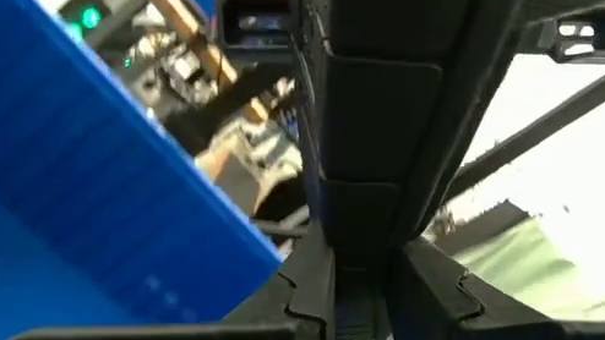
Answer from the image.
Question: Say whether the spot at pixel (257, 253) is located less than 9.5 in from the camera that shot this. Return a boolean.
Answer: false

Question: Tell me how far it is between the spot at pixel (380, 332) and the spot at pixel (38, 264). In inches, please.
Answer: about 18.9 in

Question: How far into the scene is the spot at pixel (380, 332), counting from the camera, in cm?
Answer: about 11.1 cm

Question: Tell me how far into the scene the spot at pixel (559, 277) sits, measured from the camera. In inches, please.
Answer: about 92.4 in

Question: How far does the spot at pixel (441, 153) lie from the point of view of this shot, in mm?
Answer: about 72 mm

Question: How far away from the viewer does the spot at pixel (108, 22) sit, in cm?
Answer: about 185.8 cm

